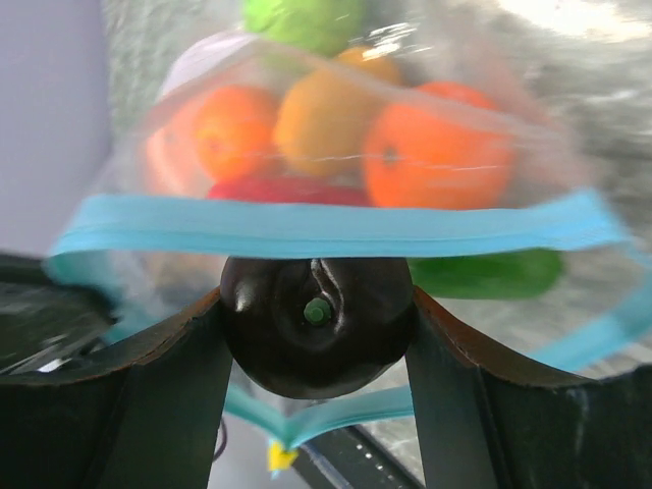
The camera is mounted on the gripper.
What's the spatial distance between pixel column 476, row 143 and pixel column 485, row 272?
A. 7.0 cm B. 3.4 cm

A.

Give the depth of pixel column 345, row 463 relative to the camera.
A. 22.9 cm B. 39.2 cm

B.

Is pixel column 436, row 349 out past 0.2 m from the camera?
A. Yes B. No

B.

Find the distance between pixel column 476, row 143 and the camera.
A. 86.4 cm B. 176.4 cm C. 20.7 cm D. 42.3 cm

C.

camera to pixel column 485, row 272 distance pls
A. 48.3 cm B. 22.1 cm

B.

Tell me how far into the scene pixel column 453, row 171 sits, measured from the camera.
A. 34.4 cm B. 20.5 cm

B.

